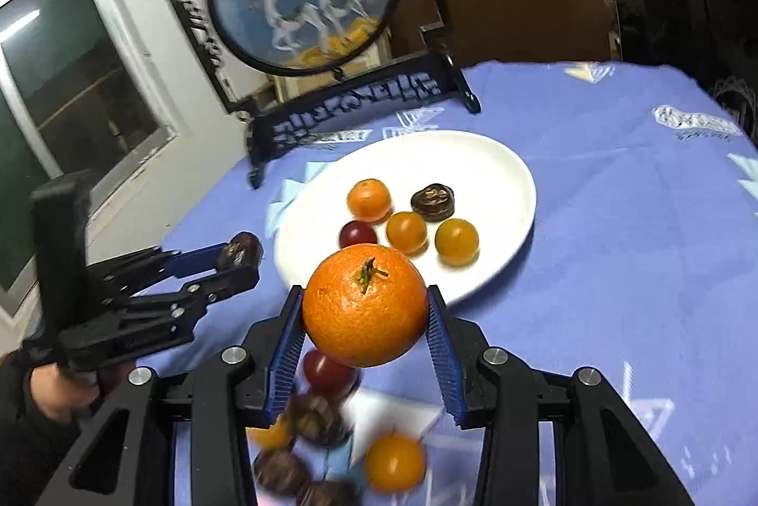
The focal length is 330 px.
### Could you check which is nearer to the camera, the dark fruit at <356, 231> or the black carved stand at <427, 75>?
the dark fruit

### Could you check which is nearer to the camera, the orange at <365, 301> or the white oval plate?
the orange

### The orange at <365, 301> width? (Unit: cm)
about 4.4 cm

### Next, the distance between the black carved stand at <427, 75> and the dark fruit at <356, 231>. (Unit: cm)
about 34.9 cm

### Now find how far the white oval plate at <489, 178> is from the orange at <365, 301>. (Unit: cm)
about 26.2 cm

